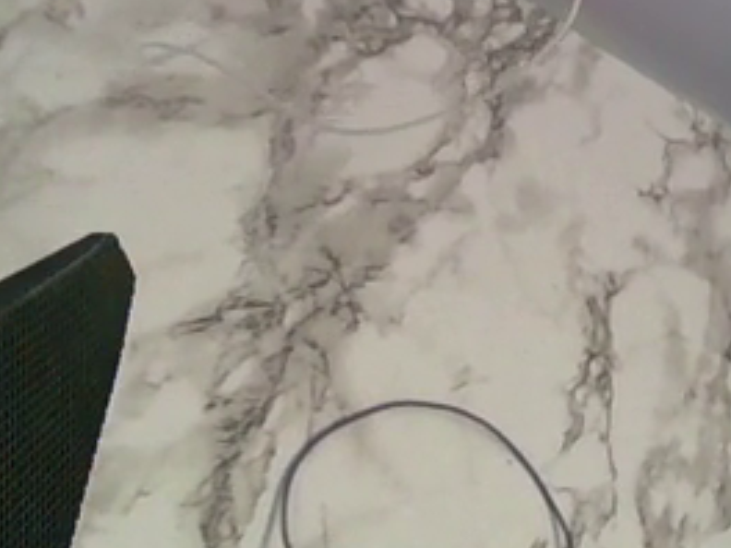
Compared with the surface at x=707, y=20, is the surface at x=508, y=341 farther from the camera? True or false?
False.

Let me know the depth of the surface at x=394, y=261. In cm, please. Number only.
45.9

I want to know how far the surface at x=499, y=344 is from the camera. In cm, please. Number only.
45.9

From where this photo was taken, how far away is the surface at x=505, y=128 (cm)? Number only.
53.2

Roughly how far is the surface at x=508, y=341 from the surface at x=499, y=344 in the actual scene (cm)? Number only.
0.5

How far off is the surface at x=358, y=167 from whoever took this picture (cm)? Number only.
47.8

